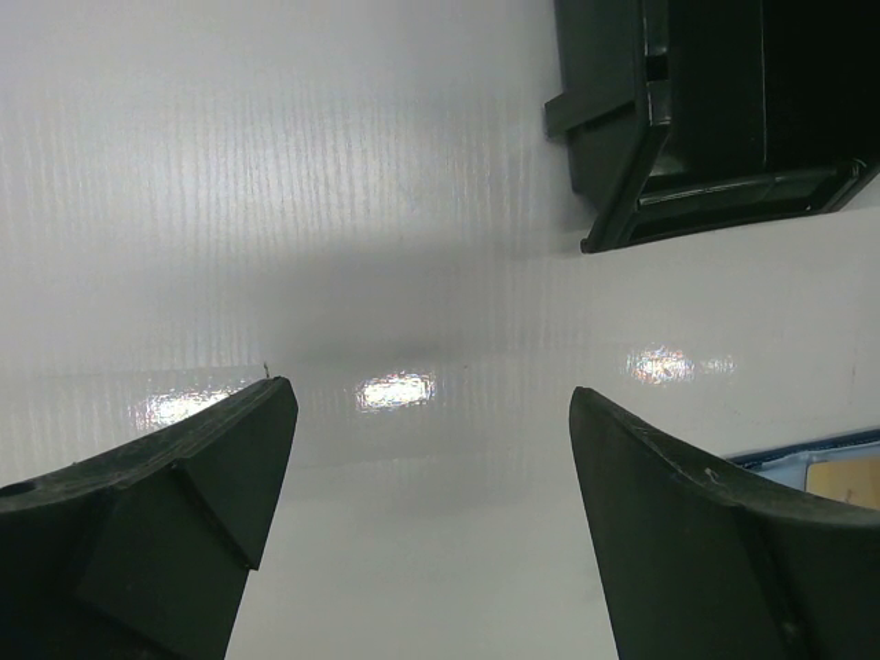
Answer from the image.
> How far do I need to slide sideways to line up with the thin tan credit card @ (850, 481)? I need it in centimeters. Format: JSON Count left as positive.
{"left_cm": -22.5}
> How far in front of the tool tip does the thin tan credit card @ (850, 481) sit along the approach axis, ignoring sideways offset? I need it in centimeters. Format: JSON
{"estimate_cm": 3.8}
